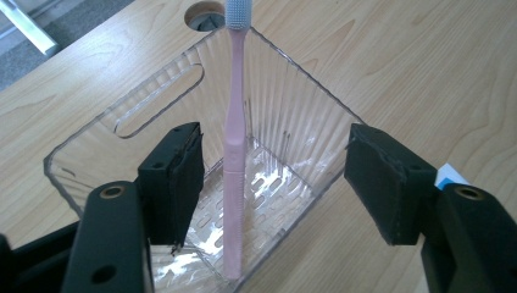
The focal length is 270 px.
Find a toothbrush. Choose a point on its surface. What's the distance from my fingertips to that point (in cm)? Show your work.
Where the fingertips would meet: pixel (282, 151), depth ≈ 11.2 cm
Toothbrush: pixel (238, 14), depth ≈ 12.1 cm
Ahead = object depth - fingertip depth = 12.1 - 11.2 = 0.9 cm
Right of the fingertips ≈ -1.9 cm
Down from the fingertips ≈ -6.3 cm
Straight-line distance = sqrt(ahead^2 + right^2 + down^2) = sqrt(0.9^2 + (-1.9)^2 + (-6.3)^2) = 6.6 cm
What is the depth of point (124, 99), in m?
0.12
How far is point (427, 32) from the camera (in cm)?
27.9
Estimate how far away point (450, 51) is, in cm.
26.8
